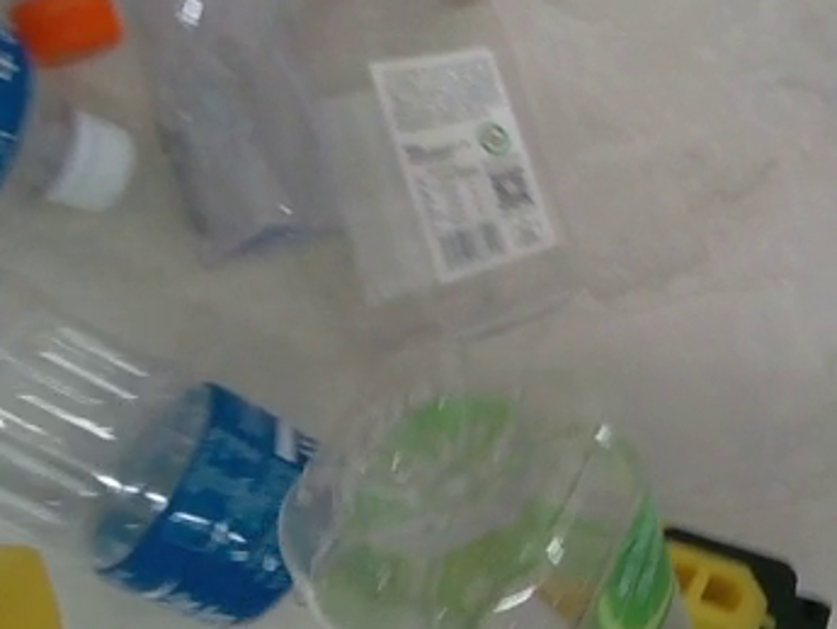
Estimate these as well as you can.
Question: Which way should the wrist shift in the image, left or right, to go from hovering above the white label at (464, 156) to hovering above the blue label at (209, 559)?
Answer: left

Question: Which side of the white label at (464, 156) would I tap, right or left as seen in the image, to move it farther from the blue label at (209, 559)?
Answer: left

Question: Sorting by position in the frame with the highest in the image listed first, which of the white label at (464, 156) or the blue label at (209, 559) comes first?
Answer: the white label

